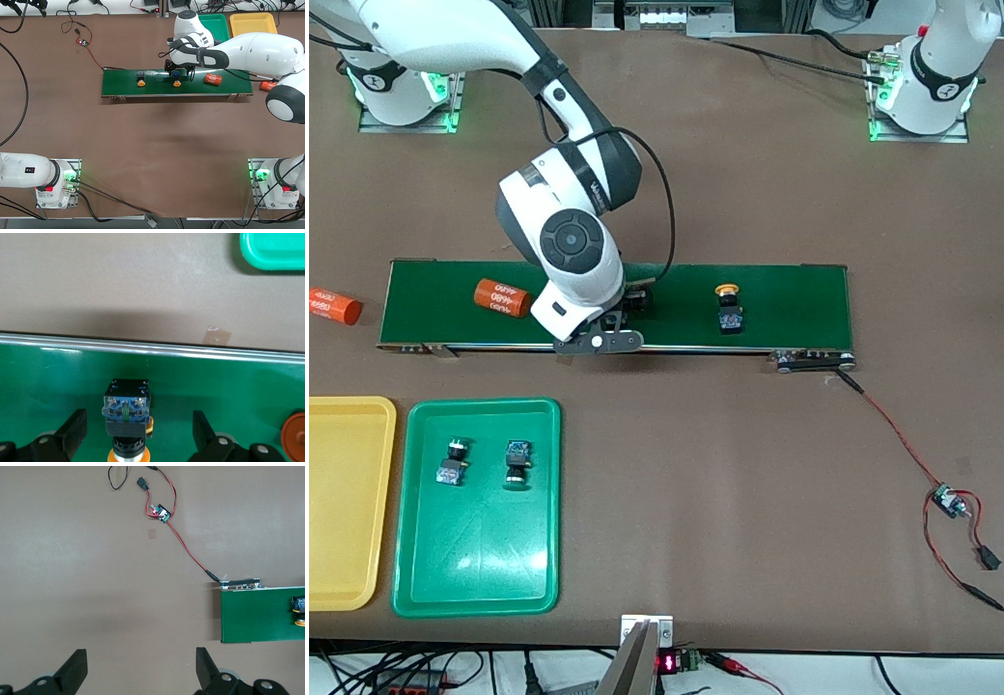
Camera view: the yellow-capped button @ x=126, y=416 left or right of the gripper?
Left, no doubt.
How far away does the yellow-capped button @ x=126, y=416 sit from the point where this was shot?
About 15.3 centimeters.
